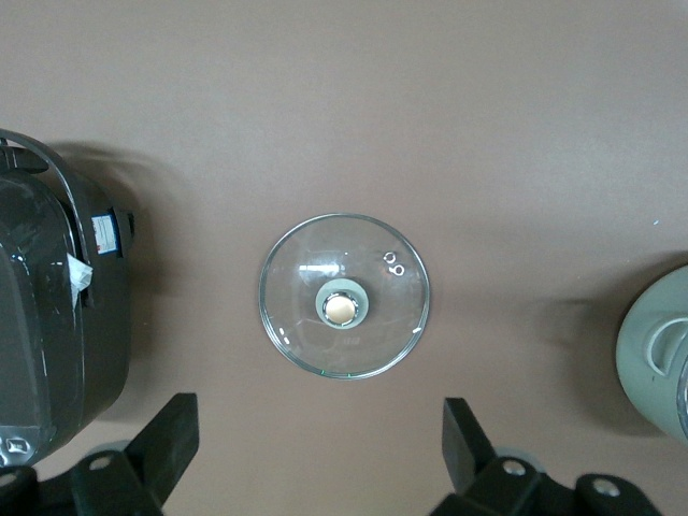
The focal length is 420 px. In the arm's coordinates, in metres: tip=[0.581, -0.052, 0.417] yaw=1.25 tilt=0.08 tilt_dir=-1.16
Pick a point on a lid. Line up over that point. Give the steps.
Lid: at (345, 287)
Where the gripper would land: (358, 264)
Error right in the picture ~ -0.015 m
Error up in the picture ~ -0.024 m
Picture right, in the arm's axes = (cos(yaw), sin(yaw)) = (cos(1.25), sin(1.25)) = (0.315, 0.949)
Picture up, in the arm's axes = (-sin(yaw), cos(yaw)) = (-0.949, 0.315)
Move = error right * picture right + error up * picture up = -0.015 * (0.315, 0.949) + (-0.024) * (-0.949, 0.315) = (0.018, -0.022) m
Target = tip + move = (0.581, -0.052) + (0.018, -0.022) = (0.599, -0.074) m
Distance to move = sqrt(0.018**2 + (-0.022)**2) = 0.028 m
Lined up before moving (within 0.02 m)? 0.028 >= 0.02, so no
